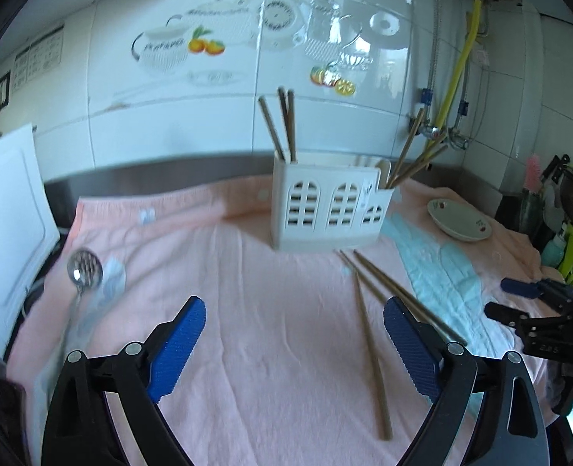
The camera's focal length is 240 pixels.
- Compute the depth of the spot at (x=244, y=311) in camera coordinates.
1) 13.2 centimetres 2) 26.7 centimetres 3) 6.5 centimetres 4) 3.2 centimetres
- 2
- Which object has the greater depth, the spot at (x=354, y=353) or the spot at (x=281, y=203)?
1) the spot at (x=354, y=353) 2) the spot at (x=281, y=203)
- 2
- Find the real distance, not the image one, between the spot at (x=218, y=106) and the spot at (x=244, y=311).
1) 33.6 centimetres 2) 69.9 centimetres 3) 48.5 centimetres 4) 100.8 centimetres
- 1
- For this image, determine the depth of the spot at (x=491, y=222).
1) 86.3 centimetres 2) 43.6 centimetres
- 2
- Estimate how far from the lens the spot at (x=472, y=294) is.
1) 60.6 centimetres 2) 249.4 centimetres 3) 29.9 centimetres 4) 123.0 centimetres
- 3
- How much greater is the camera distance to the spot at (x=218, y=106) than to the spot at (x=472, y=315)?
1) 19.5 centimetres 2) 10.2 centimetres 3) 5.3 centimetres 4) 37.4 centimetres
- 2
- Give an estimate of the distance between the spot at (x=472, y=315) and the spot at (x=491, y=222).
1) 33.2 centimetres 2) 59.4 centimetres
- 1
